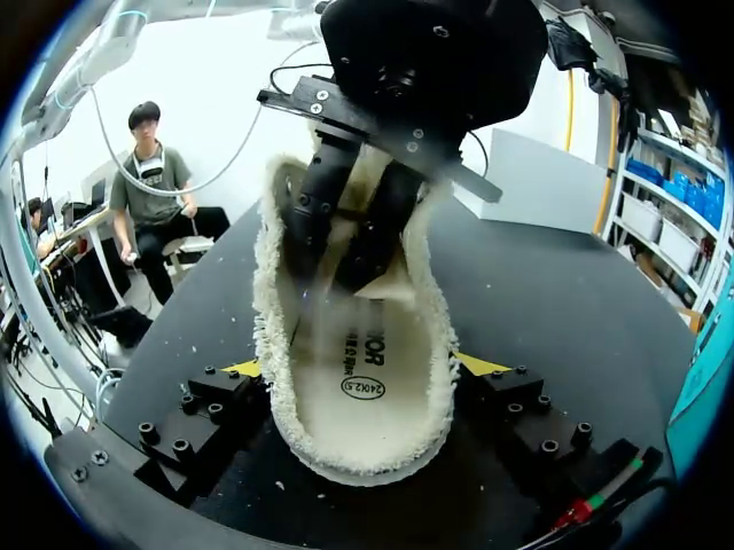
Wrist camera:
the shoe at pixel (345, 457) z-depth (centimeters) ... 5.9
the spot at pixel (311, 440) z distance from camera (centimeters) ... 6.3
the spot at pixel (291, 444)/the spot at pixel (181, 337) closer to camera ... spot at pixel (291, 444)
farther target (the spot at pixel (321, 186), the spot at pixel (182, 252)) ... spot at pixel (182, 252)
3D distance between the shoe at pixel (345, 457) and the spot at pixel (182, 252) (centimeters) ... 211.0
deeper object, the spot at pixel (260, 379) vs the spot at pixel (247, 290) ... spot at pixel (247, 290)
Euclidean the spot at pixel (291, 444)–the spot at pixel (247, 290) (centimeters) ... 14.7
